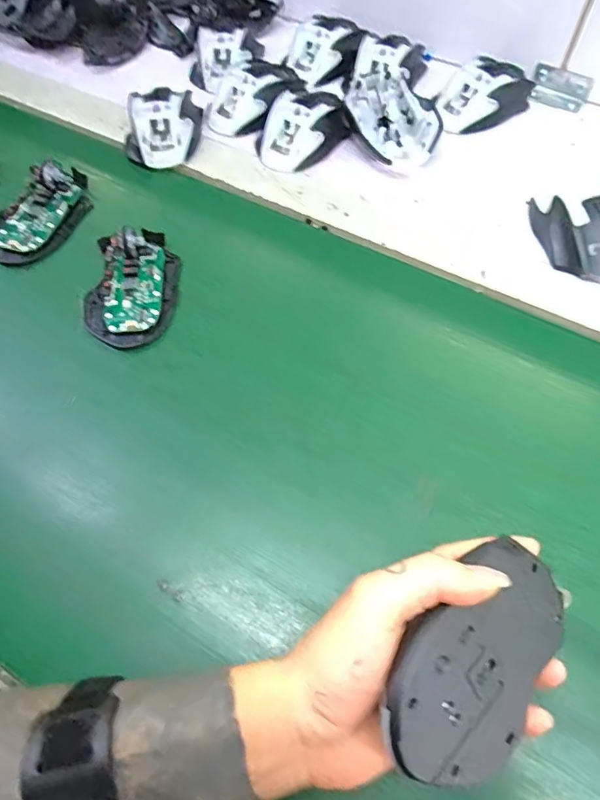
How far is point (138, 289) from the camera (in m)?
0.41
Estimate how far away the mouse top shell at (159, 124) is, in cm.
51.9
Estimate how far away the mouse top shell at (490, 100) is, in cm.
53.0
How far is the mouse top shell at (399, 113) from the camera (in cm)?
50.7
